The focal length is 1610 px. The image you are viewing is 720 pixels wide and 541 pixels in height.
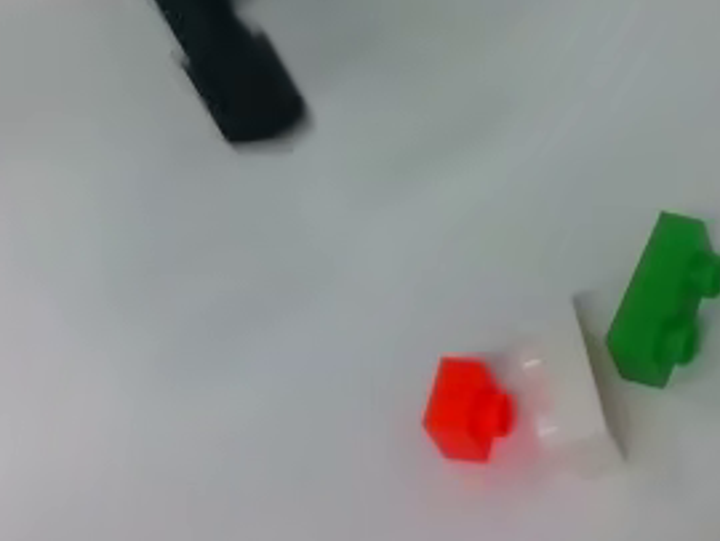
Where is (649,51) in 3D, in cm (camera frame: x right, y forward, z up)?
(6.7, 36.9, 5.0)

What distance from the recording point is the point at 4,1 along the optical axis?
47.1cm

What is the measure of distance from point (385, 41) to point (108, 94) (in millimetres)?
81

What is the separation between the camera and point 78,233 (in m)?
0.41

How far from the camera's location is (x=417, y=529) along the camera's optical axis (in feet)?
1.07

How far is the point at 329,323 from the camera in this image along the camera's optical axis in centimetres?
36.2

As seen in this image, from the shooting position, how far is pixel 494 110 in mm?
377

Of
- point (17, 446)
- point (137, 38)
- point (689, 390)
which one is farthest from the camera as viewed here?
point (137, 38)

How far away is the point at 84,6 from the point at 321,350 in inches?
5.93

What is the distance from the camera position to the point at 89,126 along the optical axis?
428 millimetres

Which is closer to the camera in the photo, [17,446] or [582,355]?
[582,355]

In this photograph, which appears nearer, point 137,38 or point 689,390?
point 689,390

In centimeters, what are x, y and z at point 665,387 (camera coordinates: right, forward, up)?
(6.0, 32.3, -2.3)

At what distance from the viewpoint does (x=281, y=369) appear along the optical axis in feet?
1.19

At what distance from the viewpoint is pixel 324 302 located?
366 millimetres

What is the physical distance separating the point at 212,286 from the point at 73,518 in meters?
0.06

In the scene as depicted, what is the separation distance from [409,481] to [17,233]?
0.456 feet

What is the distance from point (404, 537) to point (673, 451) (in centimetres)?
5.6

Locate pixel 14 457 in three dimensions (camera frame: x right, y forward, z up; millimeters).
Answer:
(-80, 378, -43)

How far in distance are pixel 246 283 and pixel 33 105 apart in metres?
0.10

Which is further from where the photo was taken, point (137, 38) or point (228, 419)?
point (137, 38)

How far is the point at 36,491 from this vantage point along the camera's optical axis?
1.213ft

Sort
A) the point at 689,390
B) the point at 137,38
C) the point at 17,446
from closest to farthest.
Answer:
the point at 689,390
the point at 17,446
the point at 137,38
